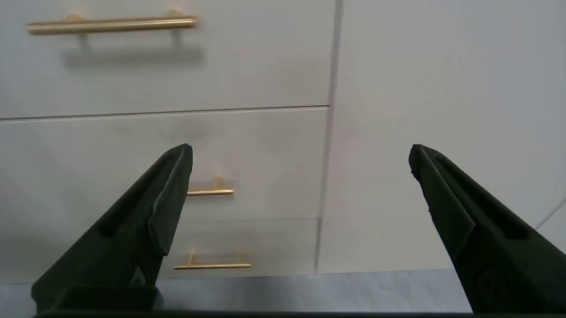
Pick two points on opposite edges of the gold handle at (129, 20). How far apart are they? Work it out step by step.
Actual span: about 13.3 cm
Edge pixels: (27, 25), (196, 18)
Apparent span = sqrt((196 - 27)^2 + (25 - 18)^2) = 169 px
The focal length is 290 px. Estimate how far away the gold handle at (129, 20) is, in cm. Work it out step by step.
Depth = focal length * actual span / apparent span = 290 * 13.3 / 169 = 22.8 cm
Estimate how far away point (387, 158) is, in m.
0.39
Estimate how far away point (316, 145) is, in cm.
36.6
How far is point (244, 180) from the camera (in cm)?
40.9
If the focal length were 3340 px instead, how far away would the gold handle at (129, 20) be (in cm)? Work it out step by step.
Depth = focal length * actual span / apparent span = 3340 * 13.3 / 169 = 262.9 cm
